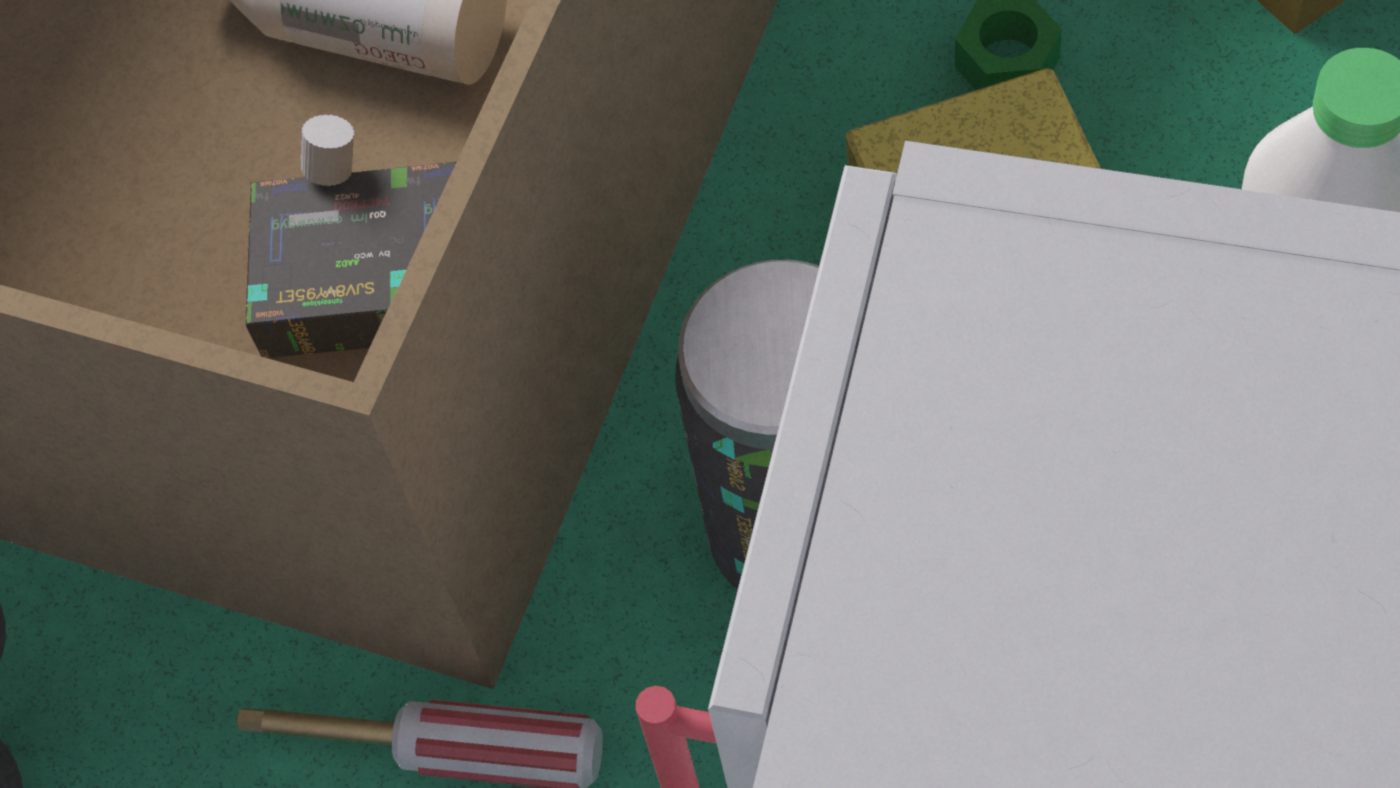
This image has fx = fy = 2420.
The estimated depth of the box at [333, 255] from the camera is 974 mm.
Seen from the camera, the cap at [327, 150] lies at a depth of 972 mm.
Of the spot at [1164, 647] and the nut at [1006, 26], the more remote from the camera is the nut at [1006, 26].
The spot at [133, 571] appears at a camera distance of 938 mm.
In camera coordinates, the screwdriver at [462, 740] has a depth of 875 mm.
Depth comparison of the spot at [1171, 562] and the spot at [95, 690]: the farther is the spot at [95, 690].
